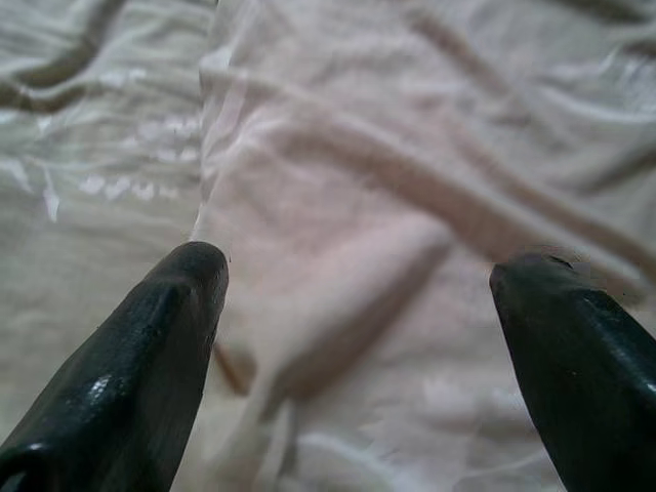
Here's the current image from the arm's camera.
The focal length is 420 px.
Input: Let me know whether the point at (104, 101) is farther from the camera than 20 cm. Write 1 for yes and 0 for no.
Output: 1
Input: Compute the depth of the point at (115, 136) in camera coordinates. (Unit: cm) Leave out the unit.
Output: 30.6
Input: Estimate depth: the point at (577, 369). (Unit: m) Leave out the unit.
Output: 0.067
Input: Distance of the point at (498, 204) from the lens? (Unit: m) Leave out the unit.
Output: 0.247
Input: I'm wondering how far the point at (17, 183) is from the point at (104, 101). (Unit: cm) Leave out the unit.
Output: 8.6
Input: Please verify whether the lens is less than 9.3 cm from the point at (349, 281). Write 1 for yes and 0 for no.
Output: 0
